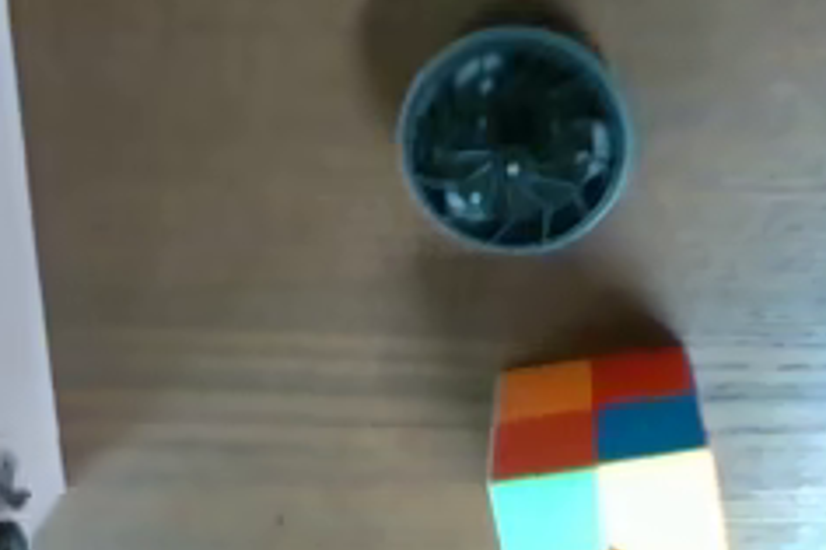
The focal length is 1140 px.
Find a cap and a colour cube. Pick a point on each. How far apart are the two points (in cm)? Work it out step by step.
Cap: pixel (516, 145), depth ~ 25.2 cm
Colour cube: pixel (610, 495), depth ~ 25.3 cm
Difference in the image plane ~ 8.1 cm
Depth difference = 25.3 - 25.2 = 0.1 cm
Distance = sqrt(difference in the image plane**2 + depth difference**2) = sqrt(8.1**2 + 0.1**2) = 8.1 cm
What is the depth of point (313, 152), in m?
0.279
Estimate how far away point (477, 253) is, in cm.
28.7
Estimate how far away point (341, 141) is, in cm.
27.8
